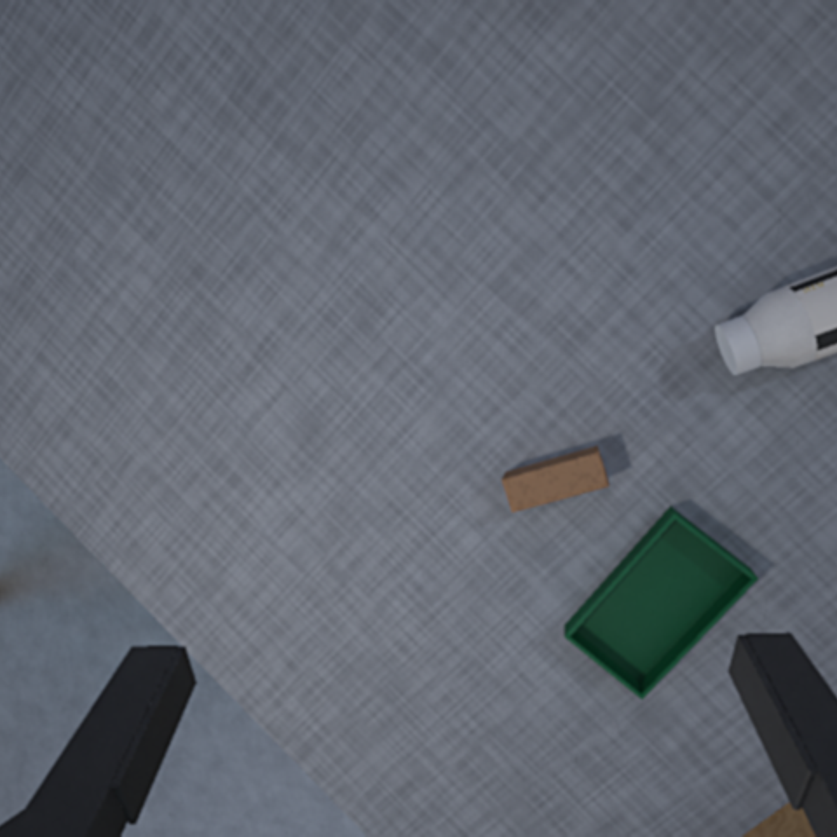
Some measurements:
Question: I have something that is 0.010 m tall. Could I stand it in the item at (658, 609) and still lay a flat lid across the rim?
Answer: Yes.

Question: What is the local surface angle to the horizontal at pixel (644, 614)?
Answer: 0°.

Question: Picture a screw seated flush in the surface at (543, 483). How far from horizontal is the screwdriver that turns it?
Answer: 90°.

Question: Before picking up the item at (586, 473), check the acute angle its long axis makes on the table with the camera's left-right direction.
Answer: 19°.

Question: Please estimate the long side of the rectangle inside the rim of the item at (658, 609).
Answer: 0.100 m.

